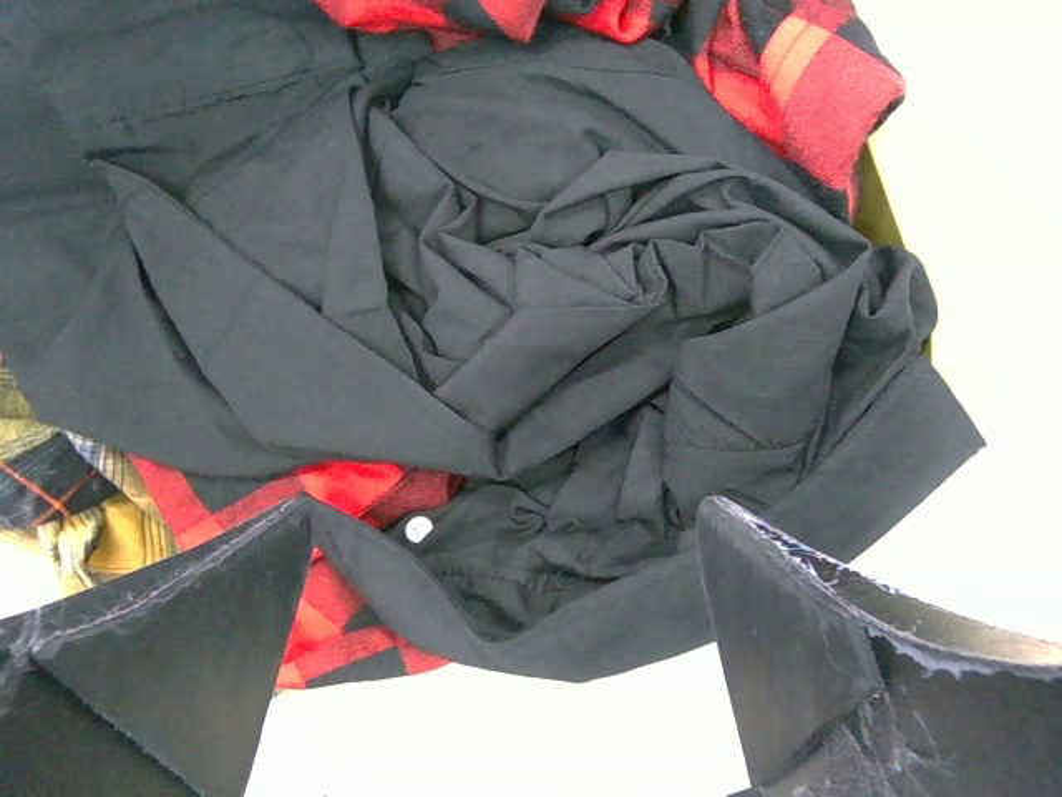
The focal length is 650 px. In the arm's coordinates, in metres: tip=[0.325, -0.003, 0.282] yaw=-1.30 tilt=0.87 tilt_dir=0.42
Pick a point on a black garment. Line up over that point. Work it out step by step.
Black garment: at (515, 266)
Spot straight below the gripper: (570, 470)
Gap right in the picture ~ -0.012 m
Gap up in the picture ~ 0.075 m
Picture right, in the arm's axes = (cos(yaw), sin(yaw)) = (cos(-1.30), sin(-1.30)) = (0.267, -0.964)
Picture up, in the arm's axes = (-sin(yaw), cos(yaw)) = (0.964, 0.267)
Move = gap right * picture right + gap up * picture up = -0.012 * (0.267, -0.964) + 0.075 * (0.964, 0.267) = (0.069, 0.032) m
Target = tip + move = (0.325, -0.003) + (0.069, 0.032) = (0.394, 0.029) m
Distance to move = sqrt(0.069**2 + 0.032**2) = 0.076 m
Lined up before moving (within 0.02 m)? 0.076 >= 0.02, so no
